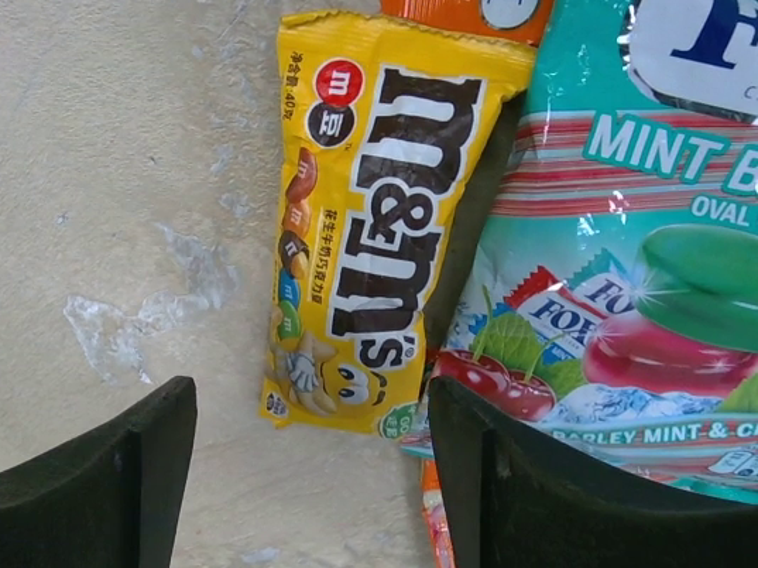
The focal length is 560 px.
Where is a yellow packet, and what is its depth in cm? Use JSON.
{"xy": [393, 101], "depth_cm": 13.8}
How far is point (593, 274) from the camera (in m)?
0.140
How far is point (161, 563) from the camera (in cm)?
11.7
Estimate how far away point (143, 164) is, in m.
0.157
